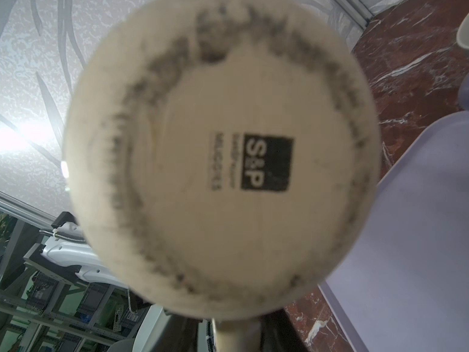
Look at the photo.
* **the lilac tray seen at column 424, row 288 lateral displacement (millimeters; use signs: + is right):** +199
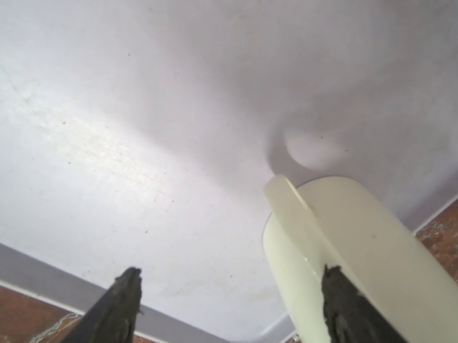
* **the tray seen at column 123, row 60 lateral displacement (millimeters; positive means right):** -45
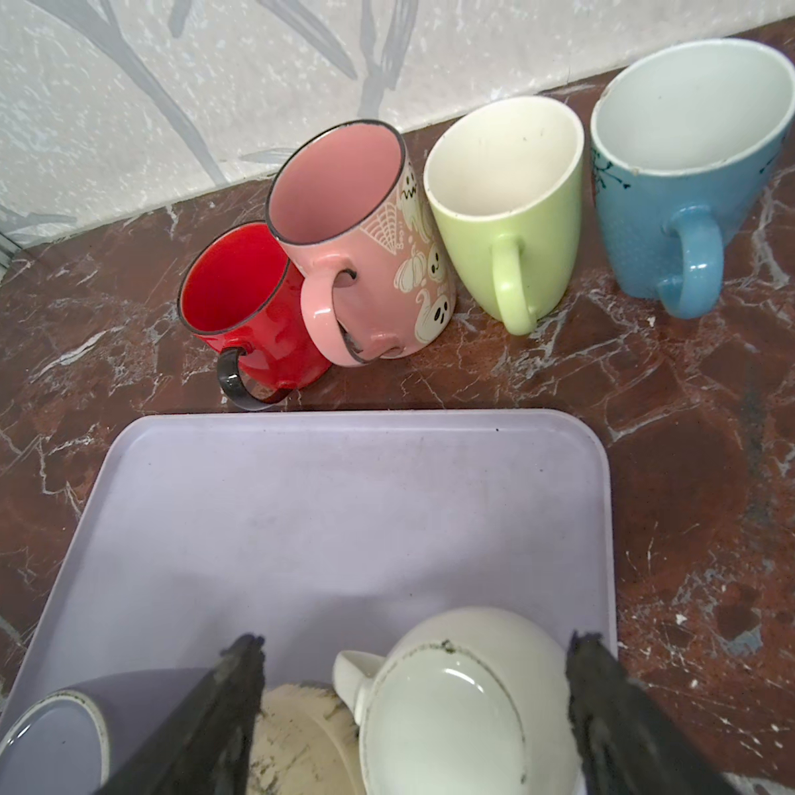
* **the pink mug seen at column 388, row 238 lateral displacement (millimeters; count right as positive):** -8
